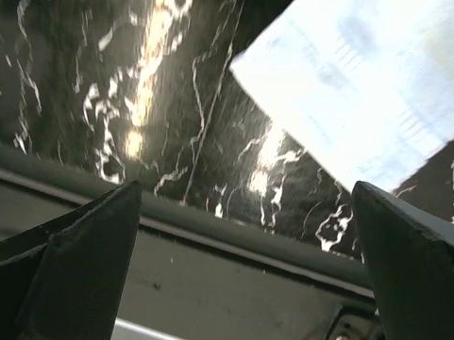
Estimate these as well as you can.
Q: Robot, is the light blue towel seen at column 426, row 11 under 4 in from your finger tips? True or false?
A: False.
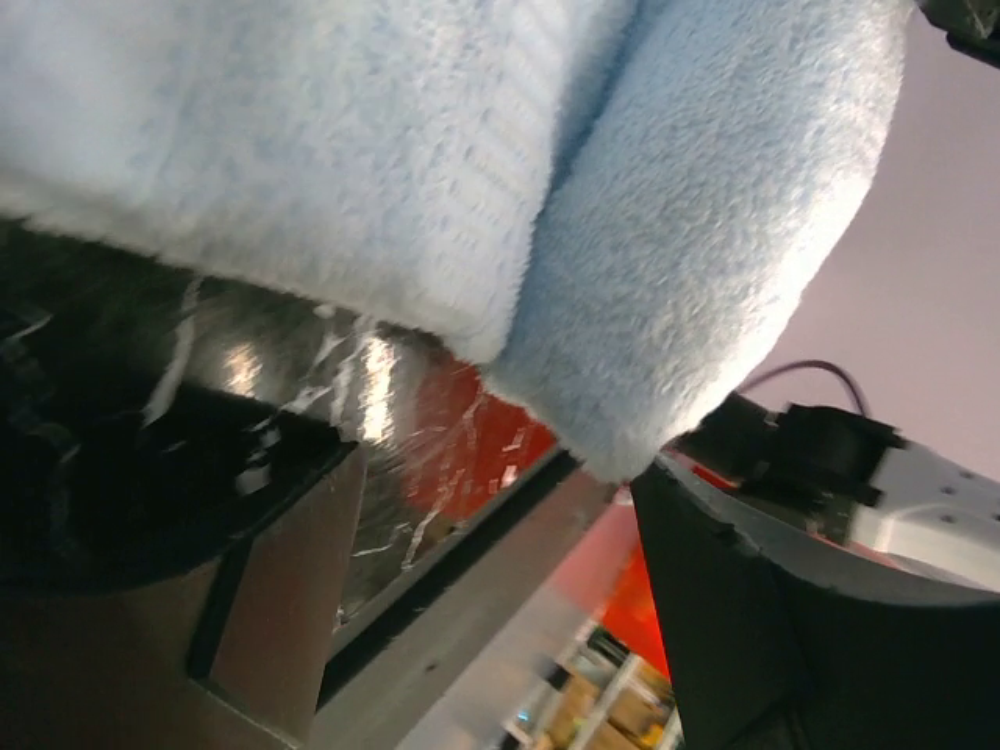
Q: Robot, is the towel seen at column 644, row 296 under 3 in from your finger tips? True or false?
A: True.
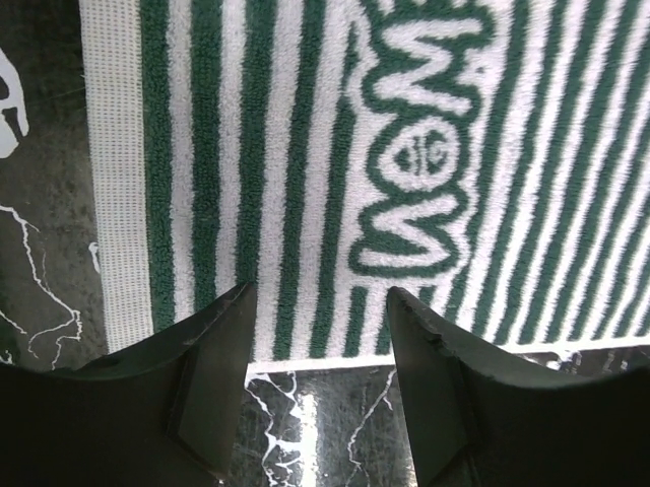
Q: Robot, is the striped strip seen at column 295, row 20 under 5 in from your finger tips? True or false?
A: True.
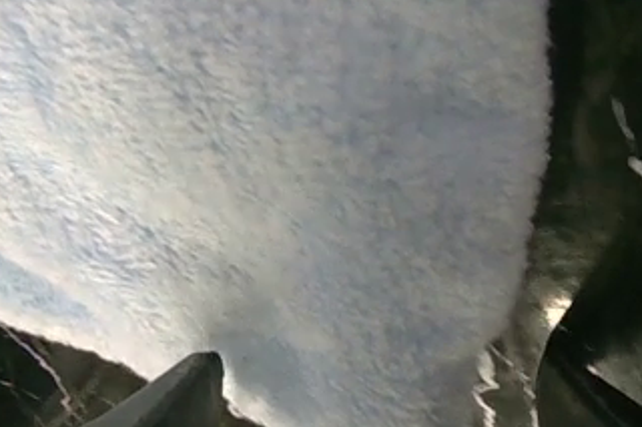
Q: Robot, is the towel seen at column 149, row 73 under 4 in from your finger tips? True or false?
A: True.
